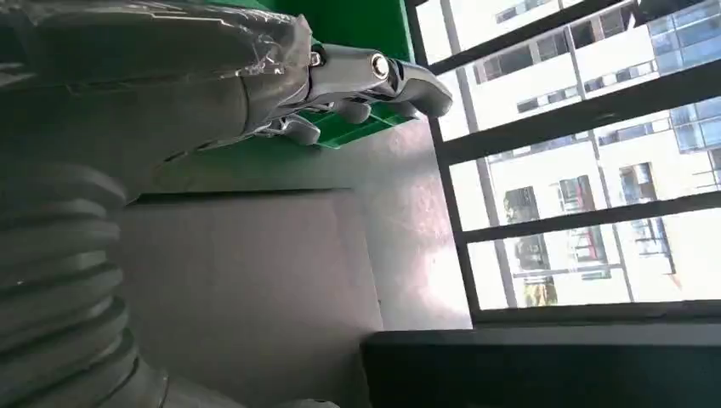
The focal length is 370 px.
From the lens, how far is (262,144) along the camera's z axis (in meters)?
0.287

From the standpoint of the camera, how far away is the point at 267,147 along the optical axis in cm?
29.1

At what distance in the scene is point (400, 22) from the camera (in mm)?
363
